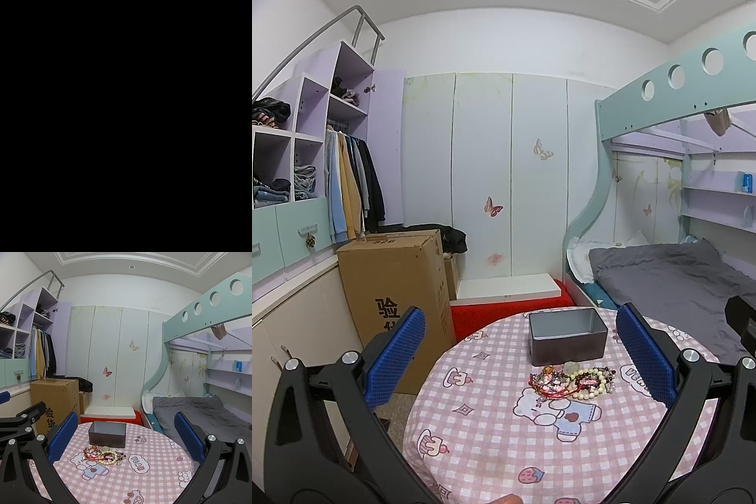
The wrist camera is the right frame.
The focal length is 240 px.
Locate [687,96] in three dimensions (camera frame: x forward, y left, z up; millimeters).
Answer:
(595, -730, 624)

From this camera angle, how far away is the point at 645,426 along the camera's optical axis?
0.23 metres

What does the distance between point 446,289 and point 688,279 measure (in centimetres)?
136.7

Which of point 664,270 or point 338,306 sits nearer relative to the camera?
point 338,306

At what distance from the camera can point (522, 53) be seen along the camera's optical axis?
1.30 m

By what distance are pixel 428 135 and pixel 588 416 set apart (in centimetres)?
164.3

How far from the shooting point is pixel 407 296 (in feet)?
3.07

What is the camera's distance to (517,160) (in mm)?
1504

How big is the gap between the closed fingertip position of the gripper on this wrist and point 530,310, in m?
1.31

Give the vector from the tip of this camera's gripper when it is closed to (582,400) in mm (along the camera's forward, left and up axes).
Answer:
(184, -111, -213)

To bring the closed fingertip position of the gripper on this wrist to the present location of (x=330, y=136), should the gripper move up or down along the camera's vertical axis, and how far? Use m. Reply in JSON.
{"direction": "up", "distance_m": 0.589}

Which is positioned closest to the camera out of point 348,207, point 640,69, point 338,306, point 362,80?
point 338,306

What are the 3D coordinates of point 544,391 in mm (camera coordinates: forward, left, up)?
(345, -62, -232)

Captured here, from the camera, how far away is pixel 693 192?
1.52m

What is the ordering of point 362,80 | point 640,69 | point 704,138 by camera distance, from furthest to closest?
point 640,69 → point 704,138 → point 362,80

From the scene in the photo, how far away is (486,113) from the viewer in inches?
55.29

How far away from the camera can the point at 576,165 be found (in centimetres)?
153.6

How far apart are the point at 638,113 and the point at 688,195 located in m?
1.12

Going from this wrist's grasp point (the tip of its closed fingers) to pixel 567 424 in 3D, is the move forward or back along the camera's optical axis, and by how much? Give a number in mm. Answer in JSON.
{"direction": "forward", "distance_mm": 144}

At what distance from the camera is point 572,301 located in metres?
1.42

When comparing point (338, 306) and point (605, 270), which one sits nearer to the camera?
point (338, 306)

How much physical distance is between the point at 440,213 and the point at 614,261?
116.9 cm

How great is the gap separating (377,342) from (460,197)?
1.53m

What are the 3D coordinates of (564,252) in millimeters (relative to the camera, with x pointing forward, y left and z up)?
(1677, -431, -3)

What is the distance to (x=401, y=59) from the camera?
1230 mm

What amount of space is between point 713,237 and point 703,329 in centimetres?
121.9

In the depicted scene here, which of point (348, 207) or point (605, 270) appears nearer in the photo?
point (348, 207)
